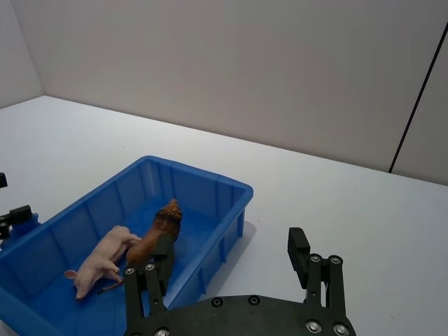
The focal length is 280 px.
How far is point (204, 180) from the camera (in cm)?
36.9
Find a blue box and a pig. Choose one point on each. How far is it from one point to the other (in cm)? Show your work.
Blue box: pixel (38, 304), depth ≈ 28.9 cm
Pig: pixel (99, 265), depth ≈ 29.8 cm
Offset in the image plane ≈ 7.2 cm
Depth offset = 29.8 - 28.9 = 0.9 cm
Distance = √(offset in the image plane² + depth offset²) = √(7.2² + 0.9²) = 7.3 cm
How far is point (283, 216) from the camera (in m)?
0.404
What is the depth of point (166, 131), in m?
0.622
